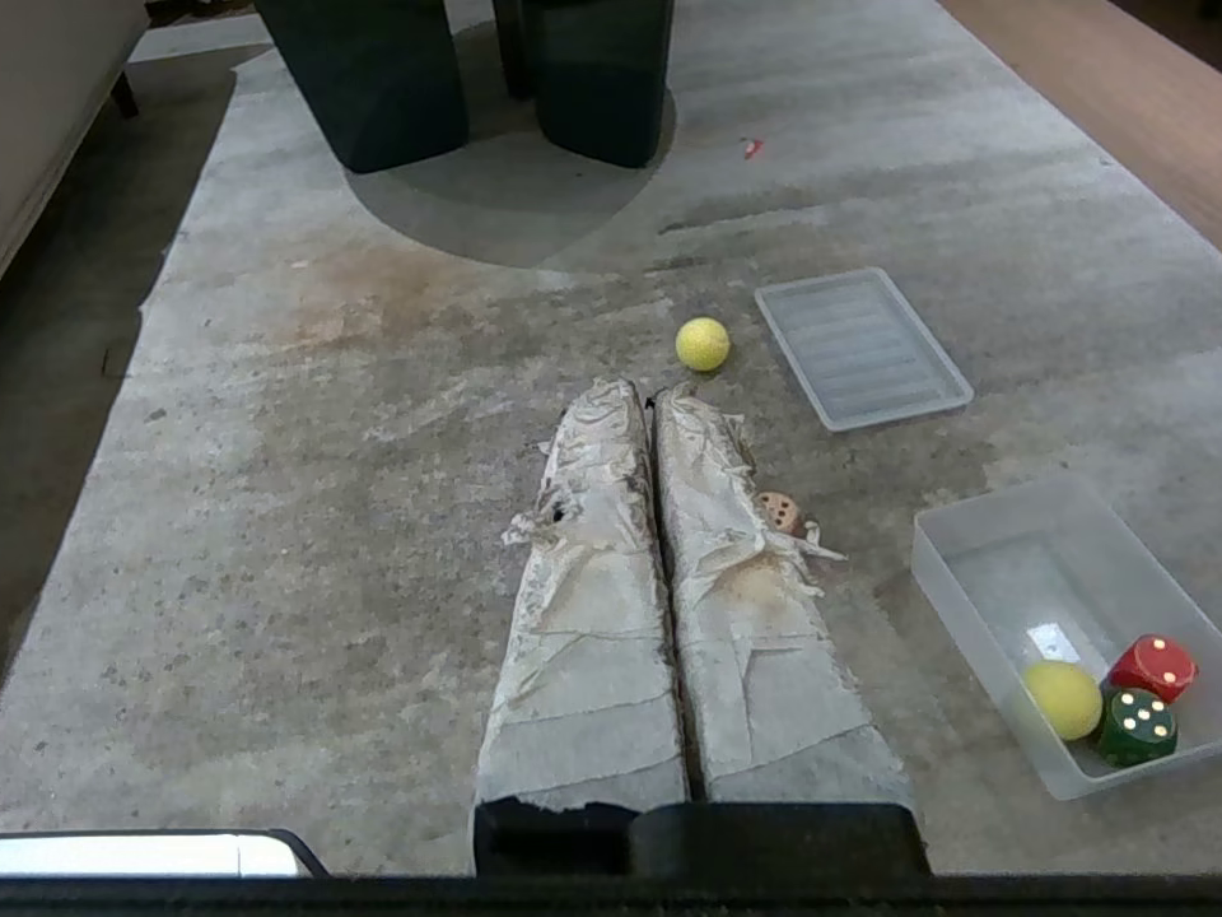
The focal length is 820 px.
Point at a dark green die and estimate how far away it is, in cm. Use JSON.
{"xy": [1139, 724], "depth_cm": 64.4}
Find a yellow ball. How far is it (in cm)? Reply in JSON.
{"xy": [1060, 685], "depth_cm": 66.8}
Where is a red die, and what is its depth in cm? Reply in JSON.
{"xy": [1157, 666], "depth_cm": 67.3}
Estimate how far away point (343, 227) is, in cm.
134.9
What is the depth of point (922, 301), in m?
1.076
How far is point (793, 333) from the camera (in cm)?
105.6
